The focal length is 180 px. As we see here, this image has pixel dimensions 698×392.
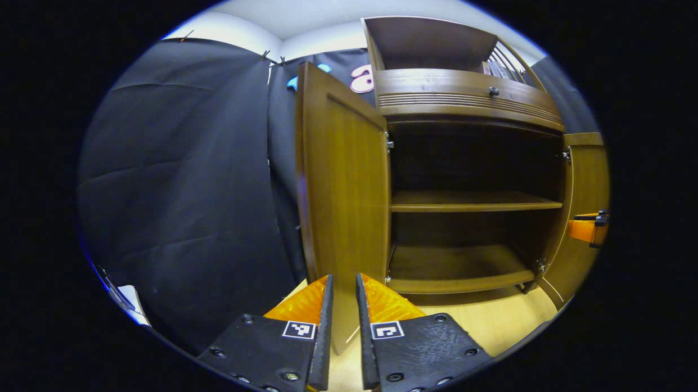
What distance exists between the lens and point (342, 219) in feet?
0.59

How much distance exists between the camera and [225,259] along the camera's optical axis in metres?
0.54

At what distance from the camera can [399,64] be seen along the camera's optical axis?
1.955 ft

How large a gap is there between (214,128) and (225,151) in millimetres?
114

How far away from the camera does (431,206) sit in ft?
1.15

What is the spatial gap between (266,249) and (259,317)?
745mm

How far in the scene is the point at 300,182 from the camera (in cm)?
12.6

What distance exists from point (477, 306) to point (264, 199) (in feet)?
3.03

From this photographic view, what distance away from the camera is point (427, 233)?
67.5 centimetres

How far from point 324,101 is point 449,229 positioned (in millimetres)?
711

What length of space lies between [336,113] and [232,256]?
702 mm

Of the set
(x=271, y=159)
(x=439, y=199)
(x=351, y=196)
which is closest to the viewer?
(x=351, y=196)

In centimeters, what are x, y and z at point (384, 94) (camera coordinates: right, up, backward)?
(7.2, 23.8, -31.0)

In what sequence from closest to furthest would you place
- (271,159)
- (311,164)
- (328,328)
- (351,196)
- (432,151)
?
(328,328) → (311,164) → (351,196) → (432,151) → (271,159)

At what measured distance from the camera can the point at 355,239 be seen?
212 mm

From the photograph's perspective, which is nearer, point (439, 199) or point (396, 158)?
point (439, 199)

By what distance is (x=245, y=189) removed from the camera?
620mm

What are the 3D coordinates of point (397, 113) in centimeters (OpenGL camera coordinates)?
(9.4, 18.2, -30.5)

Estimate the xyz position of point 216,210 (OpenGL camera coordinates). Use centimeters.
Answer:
(-47.5, -5.8, -51.9)

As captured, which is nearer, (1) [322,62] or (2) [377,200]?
(2) [377,200]

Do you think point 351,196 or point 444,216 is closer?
point 351,196

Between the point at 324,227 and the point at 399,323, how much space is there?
0.10 metres

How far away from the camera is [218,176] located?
520 millimetres
